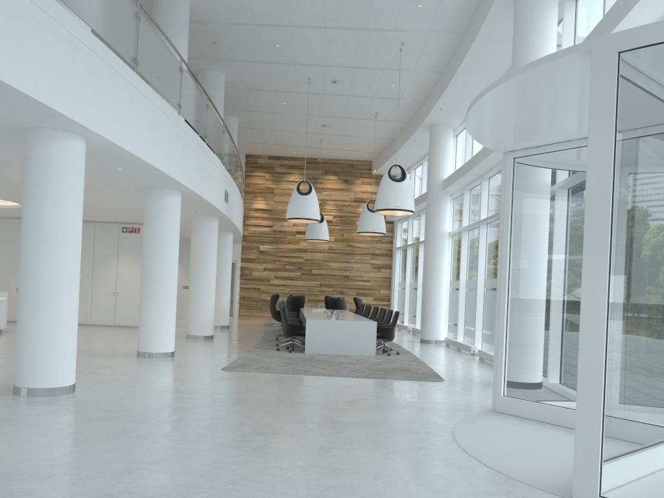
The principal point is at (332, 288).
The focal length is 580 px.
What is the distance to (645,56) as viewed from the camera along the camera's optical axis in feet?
12.3

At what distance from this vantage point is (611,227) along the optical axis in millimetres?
3848

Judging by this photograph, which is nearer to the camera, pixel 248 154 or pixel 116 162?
pixel 116 162

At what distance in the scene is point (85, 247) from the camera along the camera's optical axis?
55.6ft

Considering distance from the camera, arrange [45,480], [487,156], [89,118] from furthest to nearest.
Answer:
[487,156] > [89,118] > [45,480]

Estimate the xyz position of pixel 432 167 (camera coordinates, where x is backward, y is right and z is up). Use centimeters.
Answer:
(-1616, 281, 341)

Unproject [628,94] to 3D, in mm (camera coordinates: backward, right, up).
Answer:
(-3802, 1957, 1286)

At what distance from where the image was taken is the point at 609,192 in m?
3.84

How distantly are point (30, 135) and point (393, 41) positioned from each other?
8.13 metres

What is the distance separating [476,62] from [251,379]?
26.0 feet

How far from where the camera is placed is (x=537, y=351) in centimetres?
655

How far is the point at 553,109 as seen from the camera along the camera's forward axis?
5296mm

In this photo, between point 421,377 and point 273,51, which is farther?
point 273,51

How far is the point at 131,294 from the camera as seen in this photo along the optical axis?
1697cm

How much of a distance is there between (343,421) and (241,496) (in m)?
2.41

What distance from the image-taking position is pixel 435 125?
16.1 m

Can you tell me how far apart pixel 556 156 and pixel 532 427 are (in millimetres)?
3006

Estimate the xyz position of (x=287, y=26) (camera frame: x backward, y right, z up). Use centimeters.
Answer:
(-1169, -90, 534)

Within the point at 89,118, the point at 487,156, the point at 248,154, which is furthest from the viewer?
the point at 248,154

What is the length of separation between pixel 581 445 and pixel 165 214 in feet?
27.6

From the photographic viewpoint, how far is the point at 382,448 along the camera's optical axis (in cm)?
508

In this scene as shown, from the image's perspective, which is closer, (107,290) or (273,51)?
(273,51)

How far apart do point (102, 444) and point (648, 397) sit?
415 centimetres
